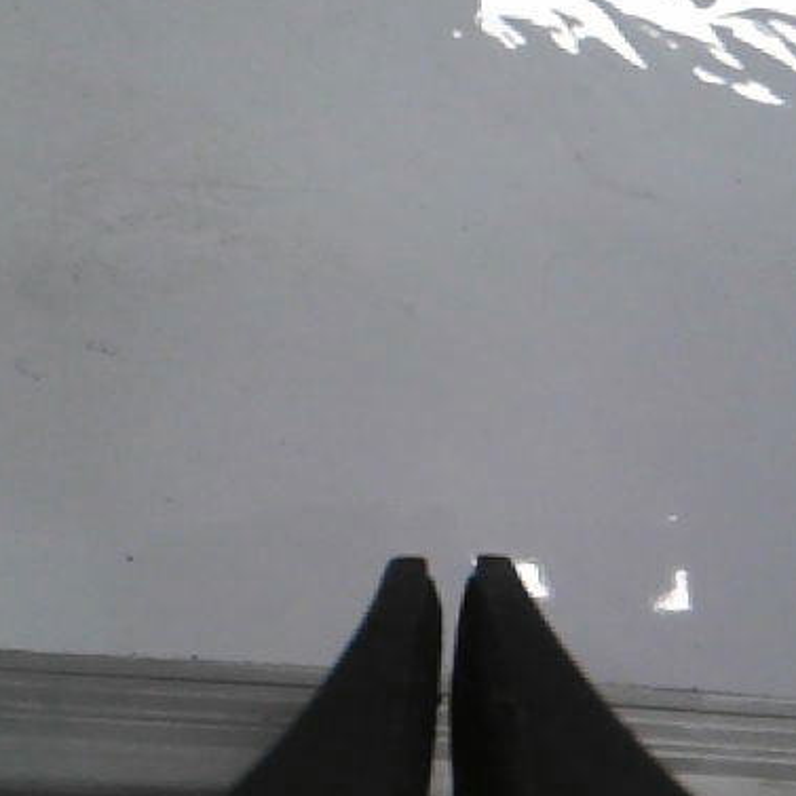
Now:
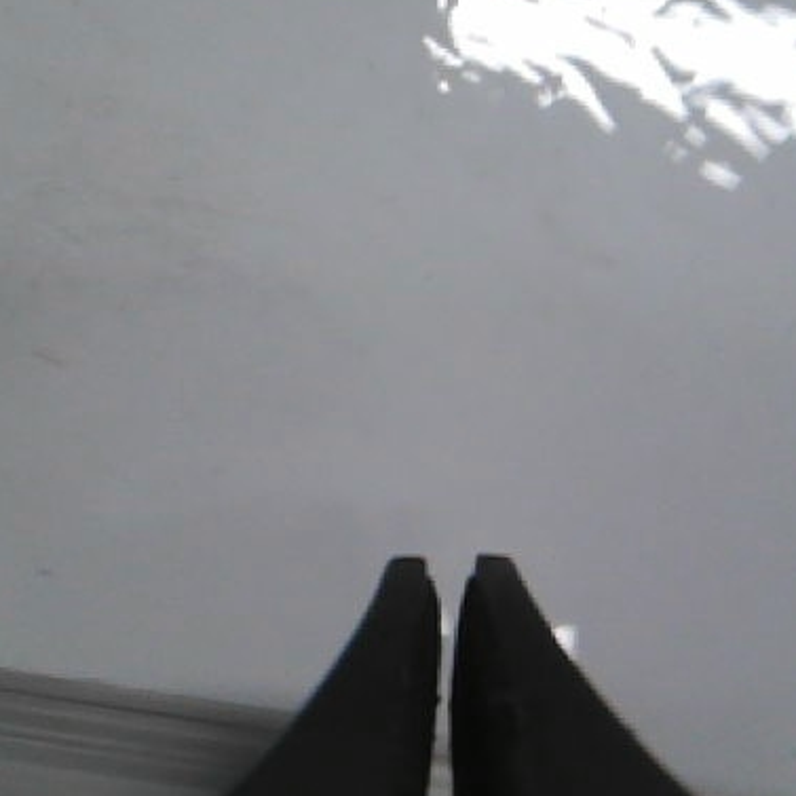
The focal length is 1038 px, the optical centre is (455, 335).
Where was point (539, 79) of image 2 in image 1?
[560, 22]
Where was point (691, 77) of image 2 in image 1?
[714, 1]
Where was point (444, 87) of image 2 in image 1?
[464, 41]
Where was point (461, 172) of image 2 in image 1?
[489, 123]
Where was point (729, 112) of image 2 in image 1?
[759, 32]
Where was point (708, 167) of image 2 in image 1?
[743, 88]
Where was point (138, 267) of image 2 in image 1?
[180, 251]
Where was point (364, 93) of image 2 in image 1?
[384, 57]
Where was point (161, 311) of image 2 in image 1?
[206, 292]
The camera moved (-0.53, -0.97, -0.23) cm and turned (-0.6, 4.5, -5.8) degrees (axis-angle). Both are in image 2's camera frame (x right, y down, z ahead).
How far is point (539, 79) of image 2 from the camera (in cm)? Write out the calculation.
Match in image 1: (560, 22)
Lens distortion: small
Without the rotation = (560, 22) rotated by (0.6, -4.5, 5.8) degrees = (510, 20)
Parallax in y = 20 - 79 = -59 px
Pixels from centre = 20 - 335 = -315 px
Depth = (focal length · move down - pixels from centre · move ahead) / parallax = (1038 · (-0.97) - (-315) · (-0.23)) / (-59) = (-1006.86 - 72.45) / (-59) = -1079.31 / (-59) = 18.3 cm
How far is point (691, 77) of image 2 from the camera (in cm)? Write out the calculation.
Match in image 1: (714, 1)
Lens distortion: small
Without the rotation = (714, 1) rotated by (0.6, -4.5, 5.8) degrees = (662, 18)
Parallax in y = 18 - 77 = -59 px
Pixels from centre = 18 - 335 = -317 px
Depth = (focal length · move down - pixels from centre · move ahead) / parallax = (1038 · (-0.97) - (-317) · (-0.23)) / (-59) = (-1006.86 - 72.91) / (-59) = -1079.77 / (-59) = 18.3 cm
